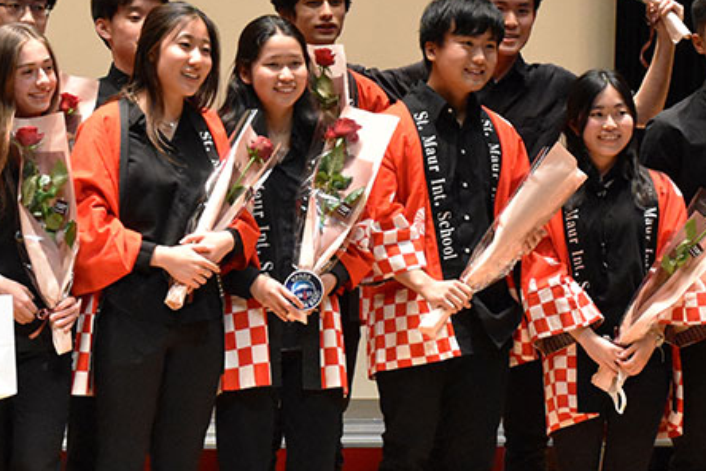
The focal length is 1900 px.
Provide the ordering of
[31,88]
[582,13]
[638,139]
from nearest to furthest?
1. [31,88]
2. [638,139]
3. [582,13]

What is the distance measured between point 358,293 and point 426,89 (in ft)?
1.67

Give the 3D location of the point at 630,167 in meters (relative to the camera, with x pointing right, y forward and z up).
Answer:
(0.65, 4.45, 0.16)

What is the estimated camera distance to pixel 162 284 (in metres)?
3.97

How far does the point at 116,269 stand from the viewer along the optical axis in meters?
3.87

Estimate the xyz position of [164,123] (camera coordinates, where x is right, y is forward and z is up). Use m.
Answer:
(-0.41, 4.09, 0.24)

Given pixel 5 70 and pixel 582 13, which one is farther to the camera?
pixel 582 13

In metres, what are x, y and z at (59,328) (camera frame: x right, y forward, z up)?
(-0.60, 3.86, -0.19)

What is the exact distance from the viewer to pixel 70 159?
3.99m

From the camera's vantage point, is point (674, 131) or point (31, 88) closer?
point (31, 88)

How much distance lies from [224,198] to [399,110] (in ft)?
1.94

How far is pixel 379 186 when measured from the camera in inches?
167

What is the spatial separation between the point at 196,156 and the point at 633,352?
3.57 feet

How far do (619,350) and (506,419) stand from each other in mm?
541

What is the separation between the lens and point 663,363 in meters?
4.41

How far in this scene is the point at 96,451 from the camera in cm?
414

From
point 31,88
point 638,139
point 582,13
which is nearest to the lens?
point 31,88

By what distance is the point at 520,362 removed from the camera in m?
4.59

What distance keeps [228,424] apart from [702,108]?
1.43 meters

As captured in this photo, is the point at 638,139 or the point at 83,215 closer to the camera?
the point at 83,215

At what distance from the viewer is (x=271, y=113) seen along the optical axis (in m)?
4.19

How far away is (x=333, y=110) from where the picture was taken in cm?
427

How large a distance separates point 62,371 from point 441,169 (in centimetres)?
103
